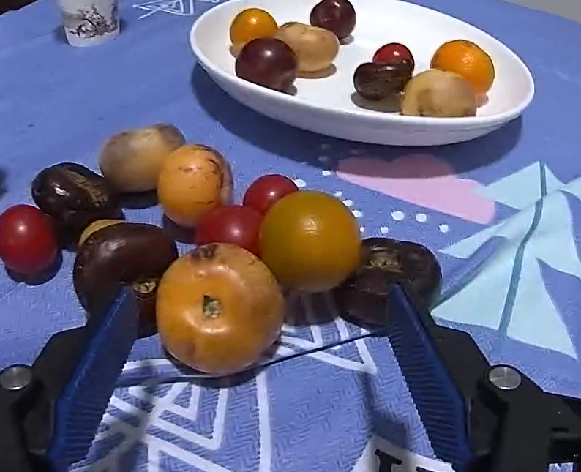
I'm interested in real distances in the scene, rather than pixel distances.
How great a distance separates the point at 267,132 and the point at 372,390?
171 mm

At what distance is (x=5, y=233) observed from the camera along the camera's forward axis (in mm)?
165

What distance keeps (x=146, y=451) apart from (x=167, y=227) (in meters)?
0.108

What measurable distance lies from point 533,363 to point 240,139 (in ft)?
0.655

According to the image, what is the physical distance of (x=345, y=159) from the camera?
0.257 m

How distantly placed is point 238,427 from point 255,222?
81mm

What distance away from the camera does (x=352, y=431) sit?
0.146 metres

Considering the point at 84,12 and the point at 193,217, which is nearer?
the point at 193,217

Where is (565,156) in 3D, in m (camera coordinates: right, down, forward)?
(0.200, -0.050, 0.279)

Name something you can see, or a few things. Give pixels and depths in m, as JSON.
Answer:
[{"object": "orange persimmon-like fruit", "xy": [220, 309], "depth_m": 0.141}]

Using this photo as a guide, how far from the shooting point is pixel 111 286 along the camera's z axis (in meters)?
0.149

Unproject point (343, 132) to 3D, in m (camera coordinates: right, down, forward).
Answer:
(0.029, -0.055, 0.235)

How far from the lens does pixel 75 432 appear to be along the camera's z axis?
6.9 centimetres

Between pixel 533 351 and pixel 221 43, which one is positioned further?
pixel 221 43

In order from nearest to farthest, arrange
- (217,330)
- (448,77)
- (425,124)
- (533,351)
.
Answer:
(217,330)
(533,351)
(425,124)
(448,77)

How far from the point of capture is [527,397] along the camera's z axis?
7.1 cm

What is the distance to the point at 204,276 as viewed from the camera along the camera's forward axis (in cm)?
14.5

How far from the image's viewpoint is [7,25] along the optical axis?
1.247 feet
